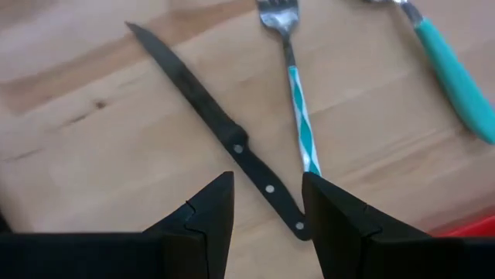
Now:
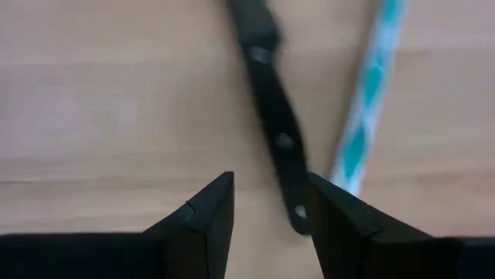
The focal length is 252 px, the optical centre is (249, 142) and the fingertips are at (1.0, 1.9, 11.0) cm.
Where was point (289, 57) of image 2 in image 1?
[256, 142]
